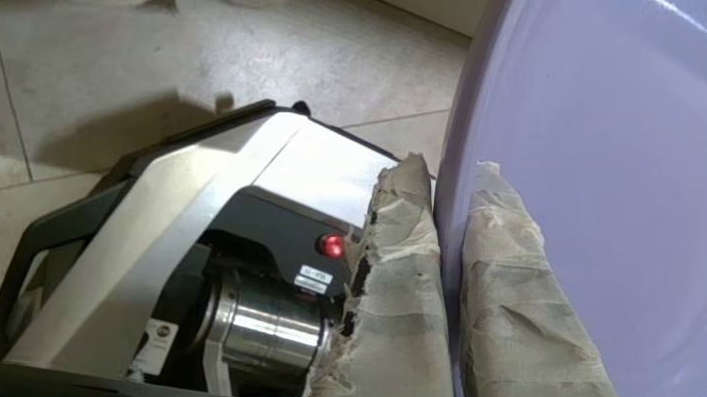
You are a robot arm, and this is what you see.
If I'm looking through this camera, how far away is the spot at (306, 89)?
942 mm
What distance is the spot at (394, 17) from the camera at?
966 mm
Distance from camera: which is greater, the spot at (57, 242) or the spot at (378, 87)?
The spot at (378, 87)
Report the depth value at the spot at (175, 337).
727 mm
